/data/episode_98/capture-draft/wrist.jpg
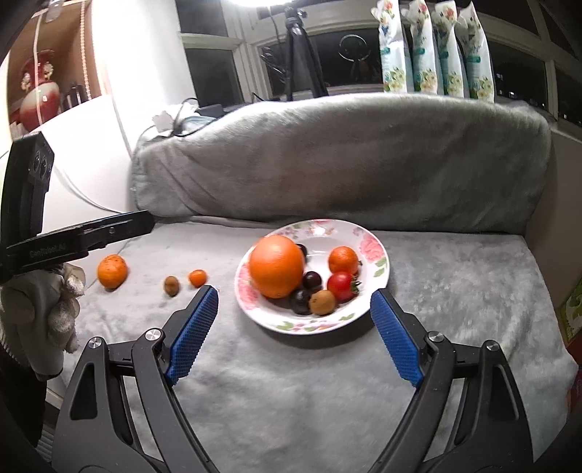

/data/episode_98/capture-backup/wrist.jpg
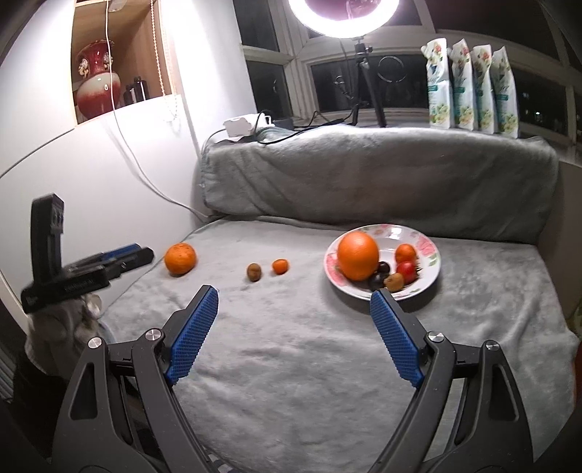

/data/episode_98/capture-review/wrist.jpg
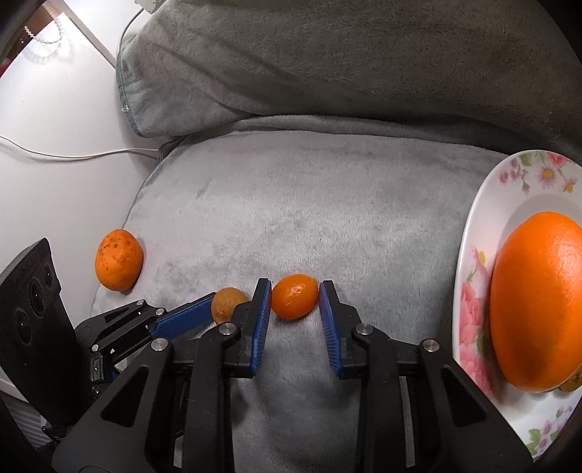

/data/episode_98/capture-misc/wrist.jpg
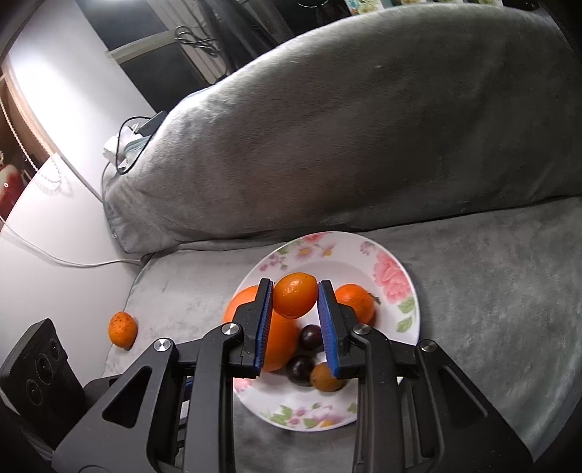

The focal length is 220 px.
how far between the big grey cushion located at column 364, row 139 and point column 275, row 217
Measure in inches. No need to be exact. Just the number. 5
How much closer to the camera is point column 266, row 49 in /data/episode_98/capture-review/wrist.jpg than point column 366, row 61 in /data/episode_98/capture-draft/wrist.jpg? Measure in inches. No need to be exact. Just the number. 31
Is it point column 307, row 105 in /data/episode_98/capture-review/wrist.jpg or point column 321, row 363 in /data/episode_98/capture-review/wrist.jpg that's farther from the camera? point column 307, row 105 in /data/episode_98/capture-review/wrist.jpg
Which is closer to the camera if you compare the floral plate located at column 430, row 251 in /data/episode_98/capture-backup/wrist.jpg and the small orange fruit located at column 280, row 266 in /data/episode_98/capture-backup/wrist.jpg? floral plate
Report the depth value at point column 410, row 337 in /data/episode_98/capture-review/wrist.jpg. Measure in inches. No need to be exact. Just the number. 4
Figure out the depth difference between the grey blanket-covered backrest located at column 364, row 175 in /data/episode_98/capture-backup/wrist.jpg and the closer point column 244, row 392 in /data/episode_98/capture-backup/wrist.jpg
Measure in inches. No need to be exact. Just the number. 7
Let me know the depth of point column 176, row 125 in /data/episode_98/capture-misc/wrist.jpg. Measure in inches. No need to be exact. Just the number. 7
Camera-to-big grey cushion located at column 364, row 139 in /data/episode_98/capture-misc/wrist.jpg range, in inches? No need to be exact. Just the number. 6
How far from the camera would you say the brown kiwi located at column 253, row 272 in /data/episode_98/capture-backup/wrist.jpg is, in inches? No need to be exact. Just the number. 14
